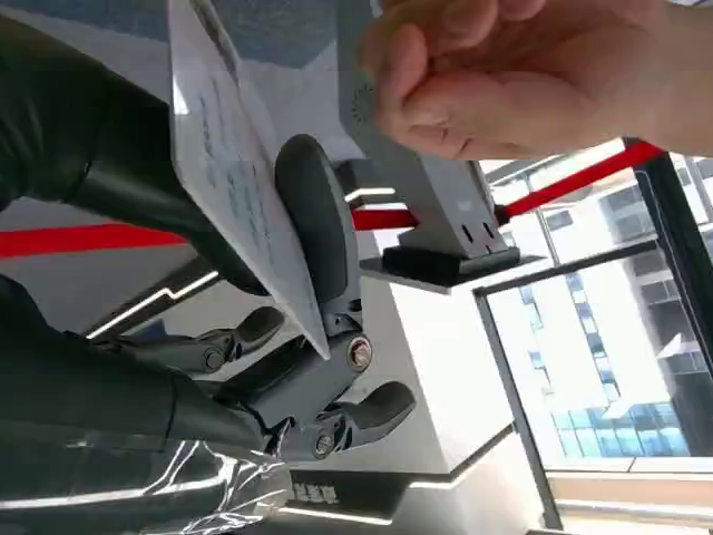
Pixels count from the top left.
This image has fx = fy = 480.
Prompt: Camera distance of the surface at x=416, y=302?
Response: 3.22 m

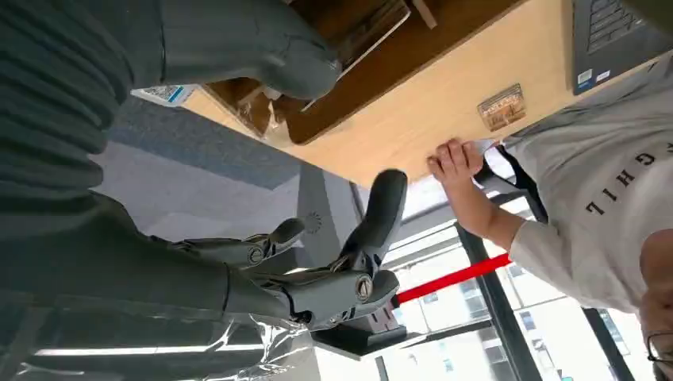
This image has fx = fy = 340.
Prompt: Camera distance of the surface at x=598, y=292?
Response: 0.69 m

